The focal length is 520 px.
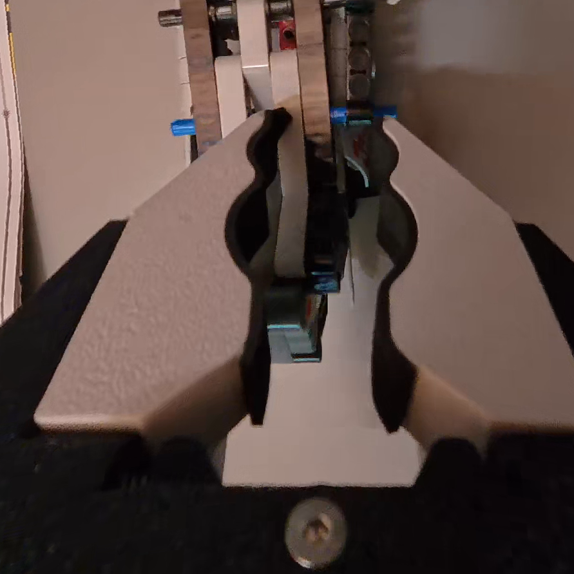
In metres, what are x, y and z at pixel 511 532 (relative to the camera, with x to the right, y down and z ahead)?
(0.022, 0.023, 0.055)

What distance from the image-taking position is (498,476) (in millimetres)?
68

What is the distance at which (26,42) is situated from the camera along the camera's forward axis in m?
0.22

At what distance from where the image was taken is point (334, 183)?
0.15 meters

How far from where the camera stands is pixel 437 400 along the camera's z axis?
7.1cm

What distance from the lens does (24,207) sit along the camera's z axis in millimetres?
239

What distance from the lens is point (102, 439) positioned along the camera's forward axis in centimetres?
6.9

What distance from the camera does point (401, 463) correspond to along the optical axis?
242 mm

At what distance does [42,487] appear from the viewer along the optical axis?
6.5 centimetres

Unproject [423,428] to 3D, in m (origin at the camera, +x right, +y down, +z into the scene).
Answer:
(0.019, 0.018, 0.077)

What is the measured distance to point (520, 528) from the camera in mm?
55
